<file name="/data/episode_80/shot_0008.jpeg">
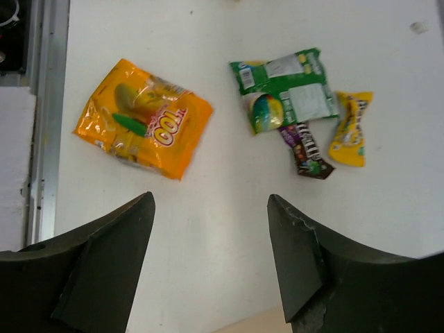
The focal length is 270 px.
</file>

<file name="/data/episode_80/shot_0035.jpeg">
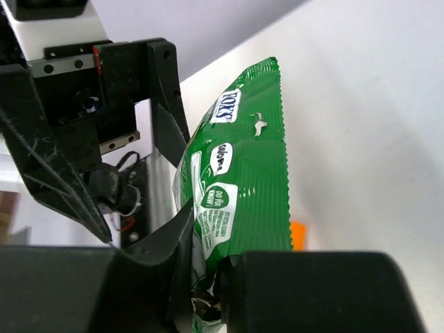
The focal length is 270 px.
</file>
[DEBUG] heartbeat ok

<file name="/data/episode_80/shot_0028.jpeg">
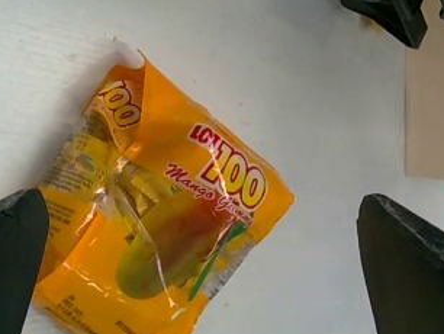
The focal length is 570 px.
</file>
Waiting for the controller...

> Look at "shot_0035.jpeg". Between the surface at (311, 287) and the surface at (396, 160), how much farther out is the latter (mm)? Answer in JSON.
{"result_mm": 328}
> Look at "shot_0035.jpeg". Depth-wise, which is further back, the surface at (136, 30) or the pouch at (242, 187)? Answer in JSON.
{"result": "surface at (136, 30)"}
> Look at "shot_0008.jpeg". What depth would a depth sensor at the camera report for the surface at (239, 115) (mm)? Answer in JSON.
{"result_mm": 458}
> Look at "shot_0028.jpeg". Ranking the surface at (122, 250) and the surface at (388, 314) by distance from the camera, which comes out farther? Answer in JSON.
{"result": "surface at (122, 250)"}
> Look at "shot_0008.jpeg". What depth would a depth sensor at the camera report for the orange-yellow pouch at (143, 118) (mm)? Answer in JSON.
{"result_mm": 365}
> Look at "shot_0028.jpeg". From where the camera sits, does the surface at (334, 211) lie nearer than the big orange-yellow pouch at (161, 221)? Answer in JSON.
{"result": false}
